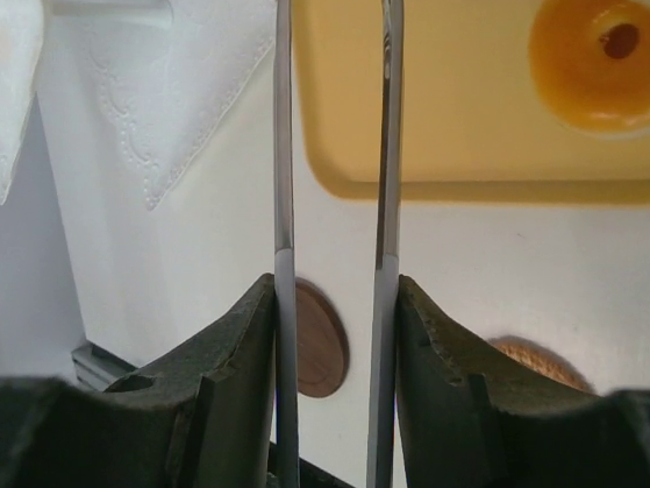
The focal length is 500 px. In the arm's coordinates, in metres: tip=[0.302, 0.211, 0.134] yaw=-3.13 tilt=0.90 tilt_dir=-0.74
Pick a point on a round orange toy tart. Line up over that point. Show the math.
Round orange toy tart: pixel (635, 28)
Spot straight below the gripper: (520, 198)
Error right in the picture ≈ 0.042 m
Error up in the picture ≈ 0.074 m
Picture right, in the arm's axes = (cos(yaw), sin(yaw)) = (cos(-3.13), sin(-3.13)) = (-1.000, -0.012)
Picture up, in the arm's axes = (-sin(yaw), cos(yaw)) = (0.012, -1.000)
Move = error right · picture right + error up · picture up = 0.042 · (-1.000, -0.012) + 0.074 · (0.012, -1.000) = (-0.041, -0.075) m
Target = tip + move = (0.302, 0.211) + (-0.041, -0.075) = (0.261, 0.136) m
Distance to move = √((-0.041)² + (-0.075)²) = 0.085 m
Lined up before moving (within 0.02 m)? 0.085 ≥ 0.02, so no
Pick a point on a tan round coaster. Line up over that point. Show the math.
Tan round coaster: pixel (323, 351)
Spot straight below the gripper: (520, 198)
Error right in the picture ≈ -0.129 m
Error up in the picture ≈ -0.137 m
Picture right, in the arm's axes = (cos(yaw), sin(yaw)) = (cos(-3.13), sin(-3.13)) = (-1.000, -0.012)
Picture up, in the arm's axes = (-sin(yaw), cos(yaw)) = (0.012, -1.000)
Move = error right · picture right + error up · picture up = -0.129 · (-1.000, -0.012) + (-0.137) · (0.012, -1.000) = (0.127, 0.139) m
Target = tip + move = (0.302, 0.211) + (0.127, 0.139) = (0.429, 0.350) m
Distance to move = √(0.127² + 0.139²) = 0.188 m
Lined up before moving (within 0.02 m)? 0.188 ≥ 0.02, so no
